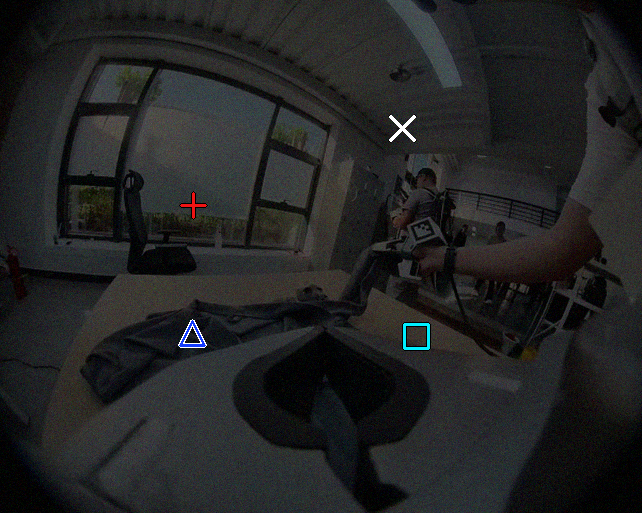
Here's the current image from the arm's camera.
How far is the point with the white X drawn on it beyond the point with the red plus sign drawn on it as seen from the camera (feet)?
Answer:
1.6 ft
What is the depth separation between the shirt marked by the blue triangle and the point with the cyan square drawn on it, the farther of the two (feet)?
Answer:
0.6 ft
